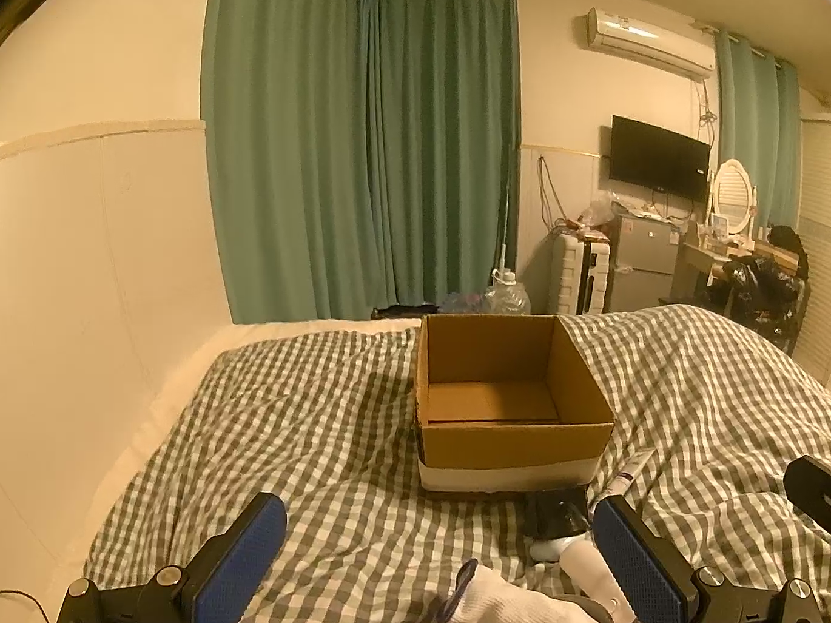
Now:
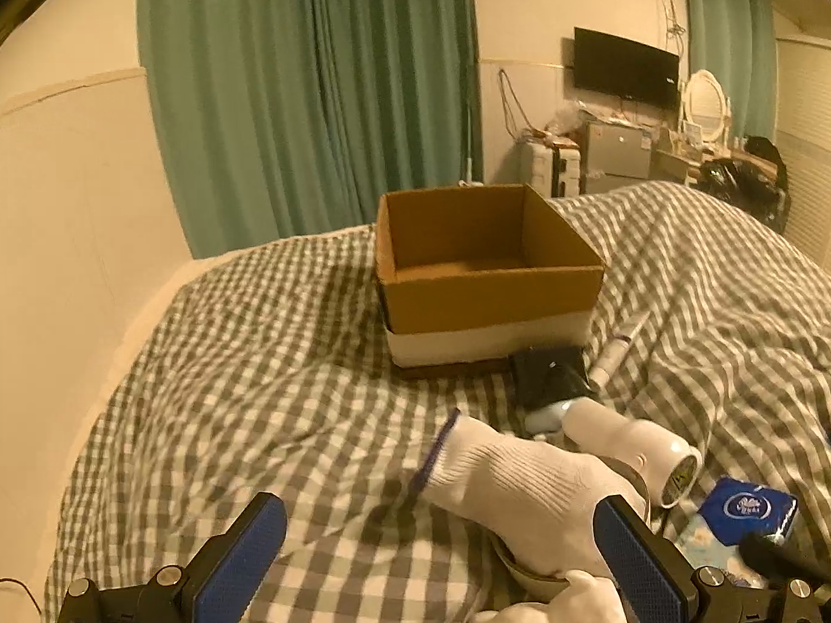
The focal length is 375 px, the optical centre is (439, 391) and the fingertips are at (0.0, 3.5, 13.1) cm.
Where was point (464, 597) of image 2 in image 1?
out of view
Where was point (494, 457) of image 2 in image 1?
[499, 605]
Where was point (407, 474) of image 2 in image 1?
[428, 596]
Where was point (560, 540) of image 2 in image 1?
out of view
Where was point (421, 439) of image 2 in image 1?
[440, 561]
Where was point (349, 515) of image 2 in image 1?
out of view
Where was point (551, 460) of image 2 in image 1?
[540, 609]
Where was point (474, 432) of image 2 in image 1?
[486, 582]
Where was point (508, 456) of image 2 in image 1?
[509, 604]
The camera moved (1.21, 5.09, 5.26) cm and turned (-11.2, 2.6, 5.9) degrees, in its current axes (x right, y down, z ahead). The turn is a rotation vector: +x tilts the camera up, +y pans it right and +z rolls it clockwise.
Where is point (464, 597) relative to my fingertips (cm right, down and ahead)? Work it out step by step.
Match in image 1: out of view, so can't triangulate
Depth by eye ≈ 15.0 cm
Right of the camera ≈ 1.1 cm
Down from the camera ≈ 9.2 cm
From the fingertips = (right, down, depth) - fingertips = (1.1, 9.2, 15.0) - (0.0, 3.5, 13.1) = (1.1, 5.7, 1.9) cm
If I closed now, would that point be between the fingertips? no
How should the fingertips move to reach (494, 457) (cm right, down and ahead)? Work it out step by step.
Match in image 1: (499, 605)
Lens distortion: too large to triangulate
Depth by eye ≈ 15.2 cm
Right of the camera = (x - centre x) · depth / focal length = (494 - 439) · 15.2 / 375 = 2.2 cm
Down from the camera = (y - centre y) · depth / focal length = (457 - 391) · 15.2 / 375 = 2.7 cm
From the fingertips = (right, down, depth) - fingertips = (2.2, 2.7, 15.2) - (0.0, 3.5, 13.1) = (2.2, -0.8, 2.1) cm
If I closed now, would that point be between the fingertips? no
